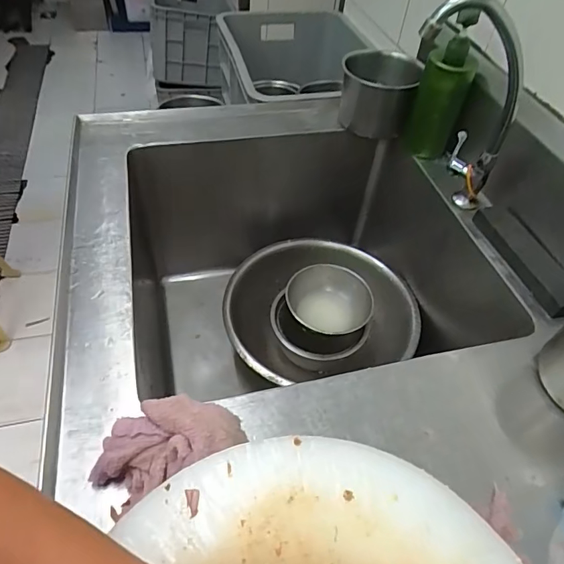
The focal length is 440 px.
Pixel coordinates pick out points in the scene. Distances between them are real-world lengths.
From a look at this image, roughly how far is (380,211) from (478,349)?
51.2 cm

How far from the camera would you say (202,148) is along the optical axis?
33.31 inches

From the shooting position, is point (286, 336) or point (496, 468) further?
point (286, 336)

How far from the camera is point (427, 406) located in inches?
19.36

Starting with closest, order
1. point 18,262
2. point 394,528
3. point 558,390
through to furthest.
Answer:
point 394,528
point 558,390
point 18,262

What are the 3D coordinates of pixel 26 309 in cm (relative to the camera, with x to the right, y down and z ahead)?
(-96.7, 10.3, 167.4)

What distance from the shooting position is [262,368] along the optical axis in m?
0.763

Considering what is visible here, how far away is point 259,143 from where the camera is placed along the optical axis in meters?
0.872

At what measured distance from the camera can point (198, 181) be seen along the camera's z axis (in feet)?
2.843

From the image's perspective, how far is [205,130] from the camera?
2.784 feet

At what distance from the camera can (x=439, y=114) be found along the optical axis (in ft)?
2.614

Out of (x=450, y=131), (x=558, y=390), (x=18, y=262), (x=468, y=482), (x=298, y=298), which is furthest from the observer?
(x=18, y=262)

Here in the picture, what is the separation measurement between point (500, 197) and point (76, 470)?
2.338ft

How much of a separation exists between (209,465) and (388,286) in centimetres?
62.9

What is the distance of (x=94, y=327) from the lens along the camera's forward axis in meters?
0.537

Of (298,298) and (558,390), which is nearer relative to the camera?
(558,390)

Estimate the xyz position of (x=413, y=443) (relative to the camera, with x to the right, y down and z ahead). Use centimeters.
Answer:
(14.0, 17.1, 46.9)

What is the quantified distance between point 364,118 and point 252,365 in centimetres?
51.9

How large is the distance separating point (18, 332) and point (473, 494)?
1635 millimetres

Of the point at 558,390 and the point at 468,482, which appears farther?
the point at 558,390

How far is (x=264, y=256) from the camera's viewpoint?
962 millimetres

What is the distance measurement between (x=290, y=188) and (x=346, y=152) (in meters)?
0.138

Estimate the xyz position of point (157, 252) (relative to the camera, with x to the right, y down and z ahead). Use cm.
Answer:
(-27.4, -6.4, 97.4)
